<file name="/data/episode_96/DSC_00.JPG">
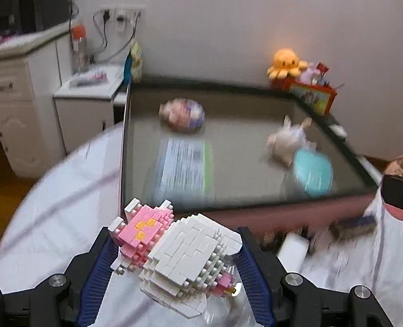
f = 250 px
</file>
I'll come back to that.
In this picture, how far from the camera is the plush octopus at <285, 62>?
111.4 centimetres

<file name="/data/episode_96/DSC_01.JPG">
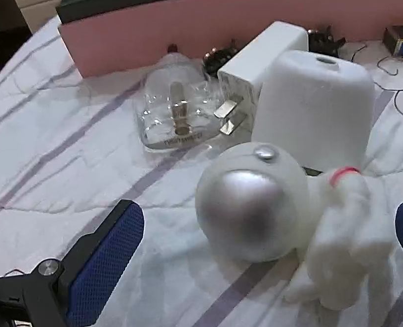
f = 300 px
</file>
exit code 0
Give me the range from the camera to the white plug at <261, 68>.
13.0 centimetres

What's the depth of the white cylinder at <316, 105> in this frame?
11.0 centimetres

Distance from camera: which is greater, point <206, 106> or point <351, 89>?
point <206, 106>

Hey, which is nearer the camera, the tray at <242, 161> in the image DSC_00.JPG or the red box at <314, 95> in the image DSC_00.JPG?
the tray

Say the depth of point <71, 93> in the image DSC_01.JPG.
19.9 centimetres

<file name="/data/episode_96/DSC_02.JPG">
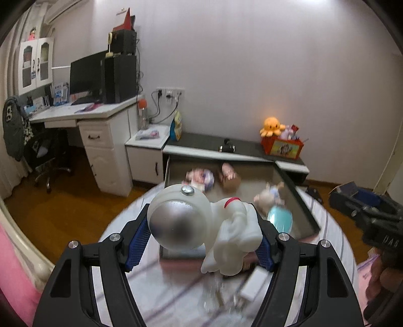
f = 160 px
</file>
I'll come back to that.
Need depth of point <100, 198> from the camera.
113.8 centimetres

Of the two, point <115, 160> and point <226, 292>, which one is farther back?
point <115, 160>

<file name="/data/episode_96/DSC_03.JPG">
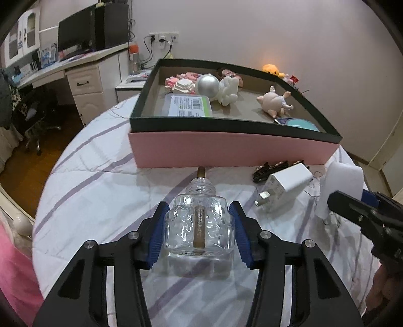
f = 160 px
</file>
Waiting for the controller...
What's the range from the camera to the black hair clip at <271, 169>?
16.3 centimetres

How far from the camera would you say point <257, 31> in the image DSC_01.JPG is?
17.7 centimetres

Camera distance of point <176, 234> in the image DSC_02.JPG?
8.4 centimetres

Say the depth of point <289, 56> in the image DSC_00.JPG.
110.3 centimetres

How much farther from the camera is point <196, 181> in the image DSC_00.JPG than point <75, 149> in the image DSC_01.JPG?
5.8 centimetres

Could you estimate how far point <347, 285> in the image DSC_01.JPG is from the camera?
8.9 centimetres

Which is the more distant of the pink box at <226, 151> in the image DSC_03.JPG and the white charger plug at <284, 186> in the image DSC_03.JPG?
the pink box

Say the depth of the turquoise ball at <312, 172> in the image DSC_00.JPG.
26.0 centimetres

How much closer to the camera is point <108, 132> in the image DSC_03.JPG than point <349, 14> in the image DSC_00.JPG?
86.8 centimetres

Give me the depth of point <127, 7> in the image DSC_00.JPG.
105.6 centimetres

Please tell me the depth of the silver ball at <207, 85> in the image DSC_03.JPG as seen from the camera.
22.0 centimetres

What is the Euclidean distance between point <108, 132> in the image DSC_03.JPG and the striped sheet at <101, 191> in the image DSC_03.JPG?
9.3 centimetres

